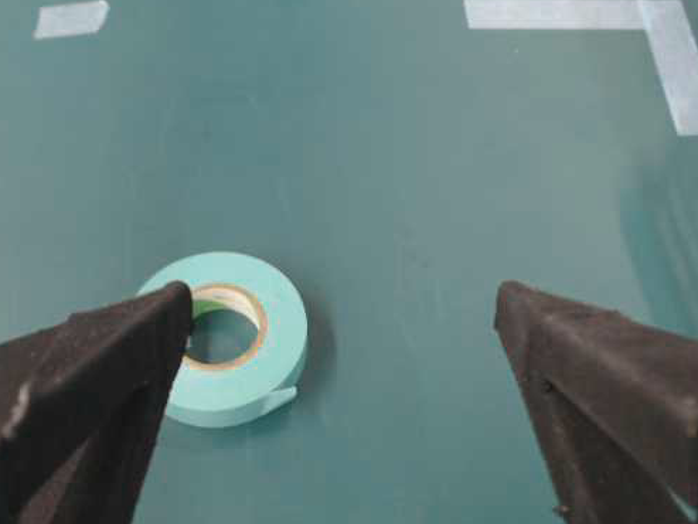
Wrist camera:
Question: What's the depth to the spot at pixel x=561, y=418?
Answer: 13.1cm

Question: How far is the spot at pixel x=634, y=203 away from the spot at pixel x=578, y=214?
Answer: 2.0cm

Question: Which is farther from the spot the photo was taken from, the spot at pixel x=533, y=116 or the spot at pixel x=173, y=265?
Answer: the spot at pixel x=533, y=116

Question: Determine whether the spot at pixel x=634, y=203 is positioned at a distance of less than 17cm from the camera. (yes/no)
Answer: no

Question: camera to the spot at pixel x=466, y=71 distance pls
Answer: 34.5cm

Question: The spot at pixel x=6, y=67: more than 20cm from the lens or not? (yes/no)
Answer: yes

